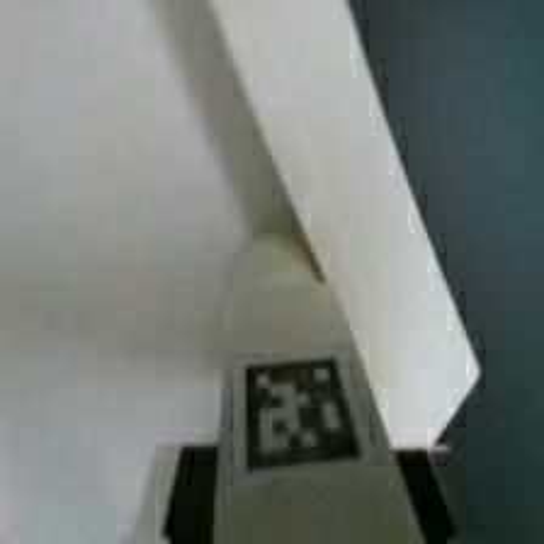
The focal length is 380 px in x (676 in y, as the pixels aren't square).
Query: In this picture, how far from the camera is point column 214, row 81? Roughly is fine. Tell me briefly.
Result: Around 0.12 meters.
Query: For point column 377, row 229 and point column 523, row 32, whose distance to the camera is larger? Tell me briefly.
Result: That would be point column 523, row 32.
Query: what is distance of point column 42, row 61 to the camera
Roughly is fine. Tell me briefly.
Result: Its depth is about 0.11 meters.
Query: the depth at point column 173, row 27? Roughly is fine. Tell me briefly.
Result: 0.11 meters or so.
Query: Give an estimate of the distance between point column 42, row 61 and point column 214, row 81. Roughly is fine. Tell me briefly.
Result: Roughly 0.05 meters.
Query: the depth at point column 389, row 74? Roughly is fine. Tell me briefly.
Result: Close to 0.13 meters.
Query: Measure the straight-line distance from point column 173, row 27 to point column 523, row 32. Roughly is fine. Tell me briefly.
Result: 0.11 meters
